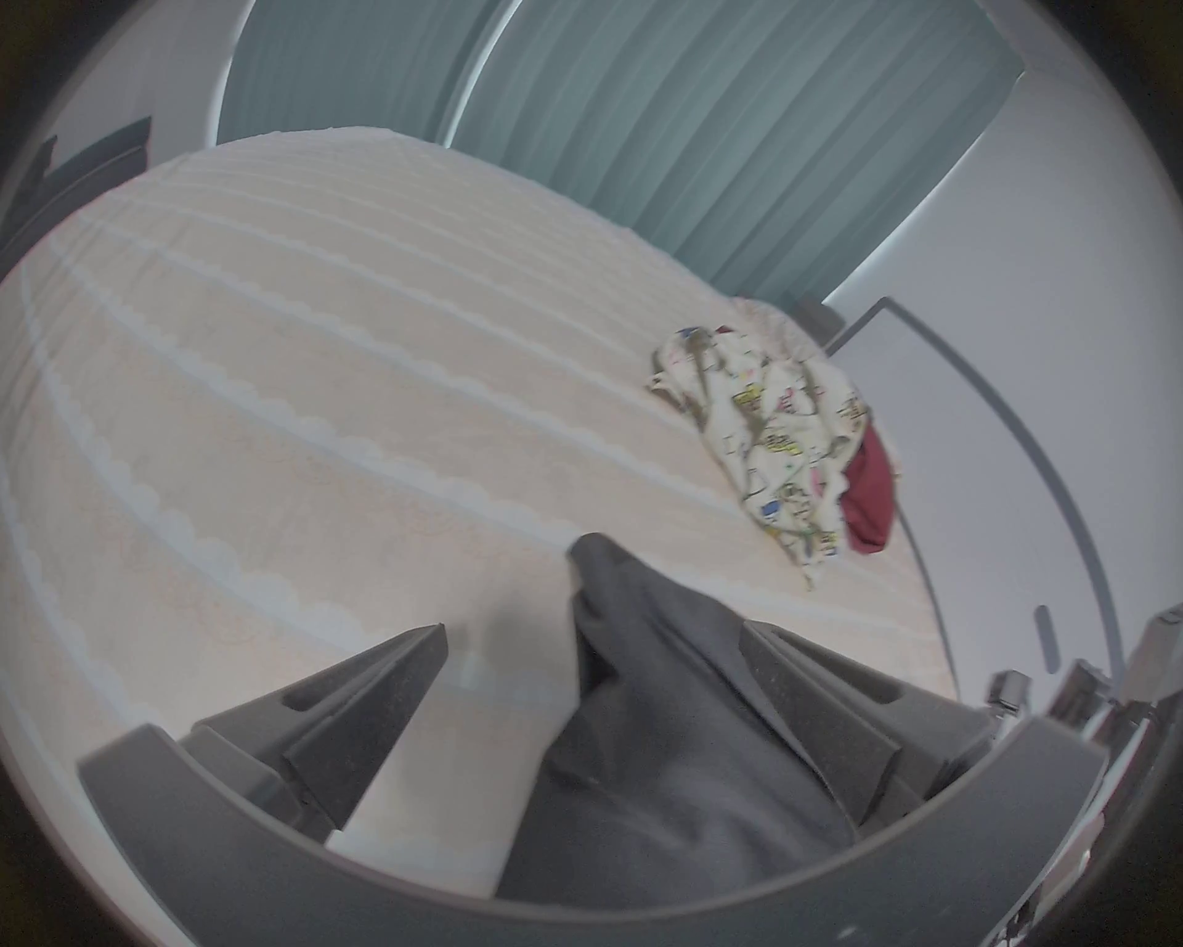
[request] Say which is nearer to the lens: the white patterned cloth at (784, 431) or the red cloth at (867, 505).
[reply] the white patterned cloth
